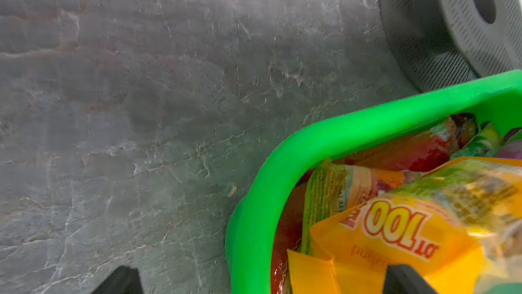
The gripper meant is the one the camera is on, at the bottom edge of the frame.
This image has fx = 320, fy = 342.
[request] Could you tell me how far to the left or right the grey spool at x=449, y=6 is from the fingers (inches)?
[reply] 7.4in to the right
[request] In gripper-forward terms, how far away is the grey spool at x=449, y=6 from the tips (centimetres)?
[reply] 25.7cm
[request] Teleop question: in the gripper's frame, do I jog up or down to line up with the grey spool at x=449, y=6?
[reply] up
